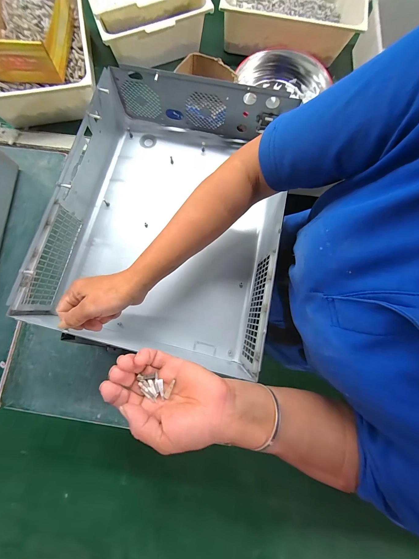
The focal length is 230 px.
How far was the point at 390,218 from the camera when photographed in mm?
181

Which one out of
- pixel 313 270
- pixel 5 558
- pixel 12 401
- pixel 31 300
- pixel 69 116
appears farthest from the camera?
pixel 5 558

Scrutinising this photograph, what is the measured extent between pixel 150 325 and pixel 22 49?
26.06 inches

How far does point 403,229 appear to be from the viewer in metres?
0.178

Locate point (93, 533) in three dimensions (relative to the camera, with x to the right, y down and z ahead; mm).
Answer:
(-566, 1190, 1223)

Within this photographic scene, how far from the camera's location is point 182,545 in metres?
1.398

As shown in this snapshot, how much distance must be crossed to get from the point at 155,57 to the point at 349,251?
28.17 inches

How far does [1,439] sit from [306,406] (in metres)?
1.602

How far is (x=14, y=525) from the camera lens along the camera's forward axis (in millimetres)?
1137

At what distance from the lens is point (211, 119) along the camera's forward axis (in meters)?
0.408

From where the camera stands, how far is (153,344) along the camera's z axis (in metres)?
0.385

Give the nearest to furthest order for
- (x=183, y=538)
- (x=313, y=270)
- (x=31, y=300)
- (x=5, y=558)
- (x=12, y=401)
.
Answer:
(x=313, y=270), (x=31, y=300), (x=12, y=401), (x=5, y=558), (x=183, y=538)

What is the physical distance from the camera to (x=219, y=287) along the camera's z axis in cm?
40.7

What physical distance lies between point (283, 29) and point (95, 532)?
6.813 ft

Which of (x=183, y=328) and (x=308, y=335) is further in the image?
(x=183, y=328)

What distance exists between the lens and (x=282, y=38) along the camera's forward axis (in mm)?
538

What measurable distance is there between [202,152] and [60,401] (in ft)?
1.918

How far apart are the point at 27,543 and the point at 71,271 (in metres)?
1.529

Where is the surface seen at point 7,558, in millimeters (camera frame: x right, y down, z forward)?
(-897, 1200, 1102)

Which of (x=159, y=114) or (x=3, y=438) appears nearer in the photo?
(x=159, y=114)

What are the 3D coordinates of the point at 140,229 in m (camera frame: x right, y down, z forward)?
(-0.129, -0.096, 0.408)

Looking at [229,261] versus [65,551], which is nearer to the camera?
[229,261]

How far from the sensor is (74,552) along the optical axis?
3.863 ft
